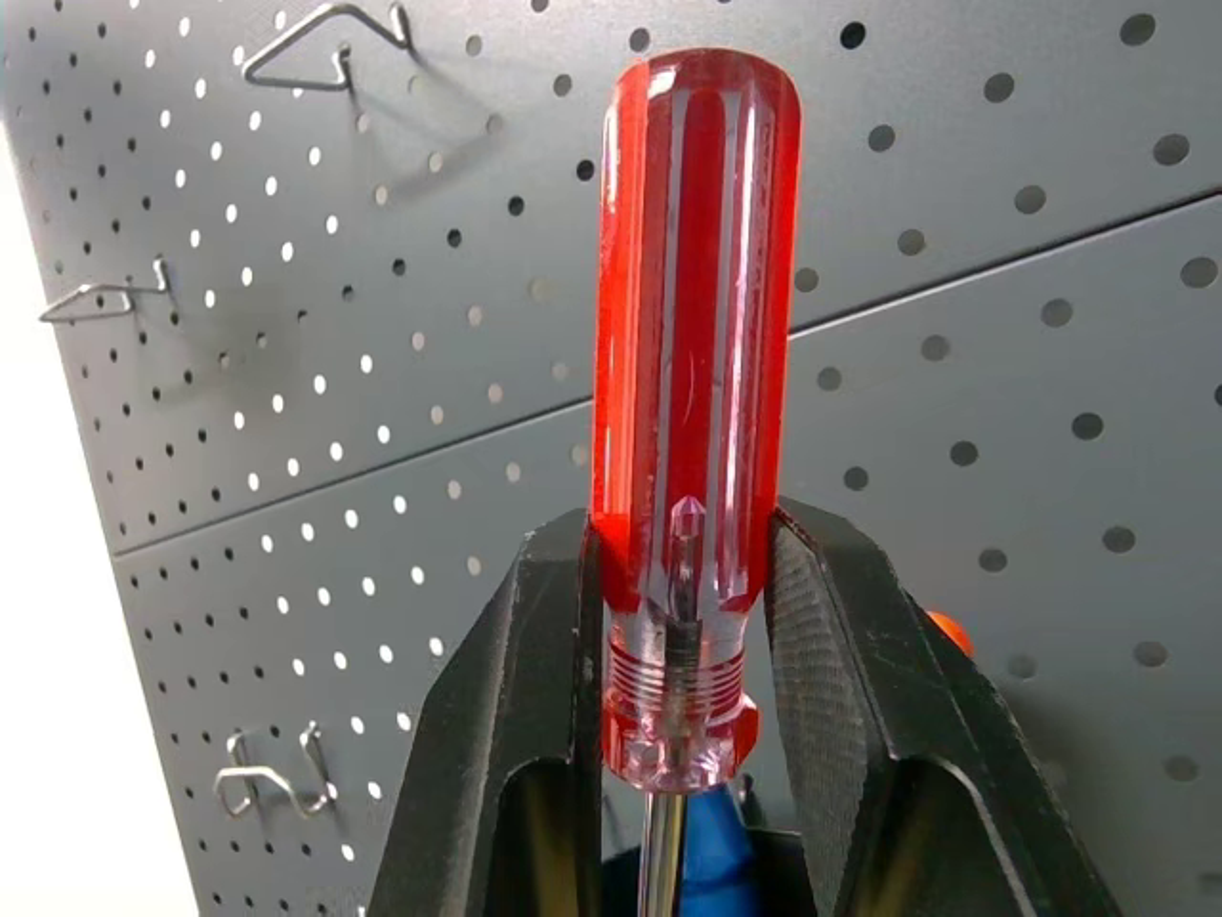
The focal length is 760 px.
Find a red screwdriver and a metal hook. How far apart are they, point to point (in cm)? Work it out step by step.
Red screwdriver: at (701, 142), depth ≈ 8.5 cm
Metal hook: at (405, 42), depth ≈ 25.4 cm
Offset in the image plane ≈ 13.2 cm
Depth offset = 25.4 - 8.5 = 16.9 cm
Straight-line distance = √(offset in the image plane² + depth offset²) = √(13.2² + 16.9²) = 21.4 cm
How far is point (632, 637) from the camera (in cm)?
9.8
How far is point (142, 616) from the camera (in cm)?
38.2
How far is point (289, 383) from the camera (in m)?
0.303
